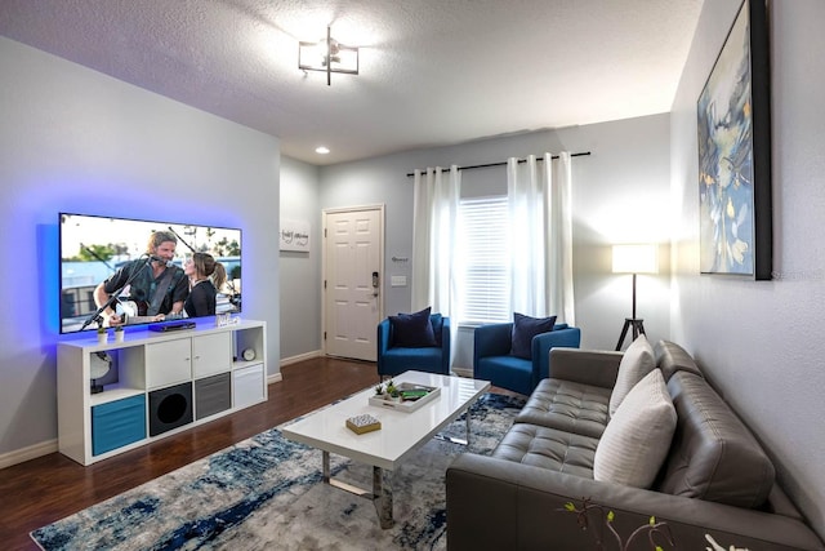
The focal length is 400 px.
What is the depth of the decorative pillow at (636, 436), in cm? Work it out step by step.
Endpoints: (659, 368), (607, 482)
Physical size ~ 40.6 cm
Size in pixels = sqrt((659 - 607)**2 + (482 - 368)**2) = 125 px
Distance = focal length * physical size / size in pixels = 400 * 40.6 / 125 = 129.9 cm
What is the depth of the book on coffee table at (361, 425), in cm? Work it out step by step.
Endpoints: (346, 427), (379, 420)
Physical size ~ 17.2 cm
Size in pixels = sqrt((379 - 346)**2 + (427 - 420)**2) = 34 px
Distance = focal length * physical size / size in pixels = 400 * 17.2 / 34 = 202.4 cm
